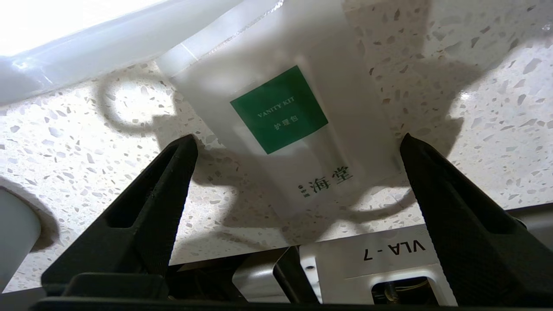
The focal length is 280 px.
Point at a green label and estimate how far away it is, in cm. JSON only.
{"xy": [279, 109], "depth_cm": 11.4}
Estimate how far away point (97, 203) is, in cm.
15.1
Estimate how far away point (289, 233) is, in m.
0.169
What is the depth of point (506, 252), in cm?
7.5
